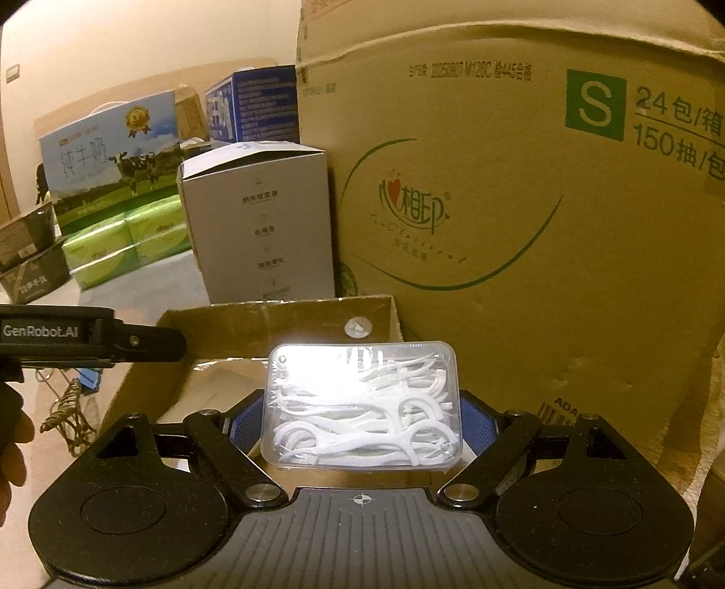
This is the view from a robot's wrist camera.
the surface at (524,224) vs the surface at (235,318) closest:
The surface at (524,224).
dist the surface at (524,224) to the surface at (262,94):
34.3 centimetres.
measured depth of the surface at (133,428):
7.1 centimetres.
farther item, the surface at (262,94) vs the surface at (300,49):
The surface at (262,94).
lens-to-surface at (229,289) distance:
30.5 centimetres.
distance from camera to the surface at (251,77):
31.0 centimetres.
